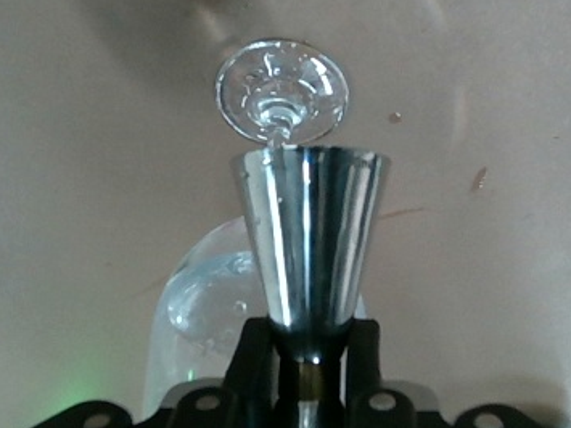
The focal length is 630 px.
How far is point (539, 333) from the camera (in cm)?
49.4
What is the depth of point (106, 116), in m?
0.337
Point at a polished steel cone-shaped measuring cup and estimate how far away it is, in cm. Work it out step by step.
Location: (309, 198)
Edge pixels: (312, 147), (312, 362)
Size in the image = 362 - 147 = 215 px
True size ≈ 4.8 cm
Distance = focal length · true size / size in the image = 630 · 4.8 / 215 = 14.1 cm
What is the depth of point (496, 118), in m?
0.343
